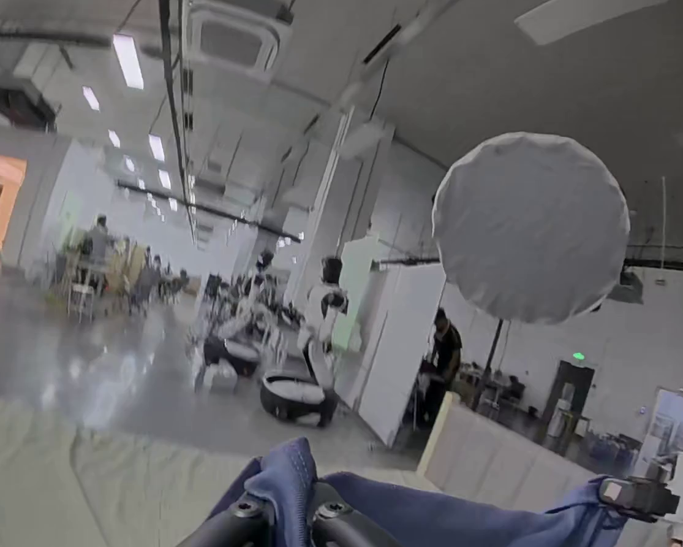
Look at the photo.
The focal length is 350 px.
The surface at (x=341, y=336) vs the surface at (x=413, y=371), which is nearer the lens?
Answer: surface at (x=413, y=371)
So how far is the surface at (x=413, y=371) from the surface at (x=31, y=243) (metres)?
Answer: 6.88
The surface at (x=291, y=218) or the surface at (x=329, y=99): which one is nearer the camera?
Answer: surface at (x=329, y=99)
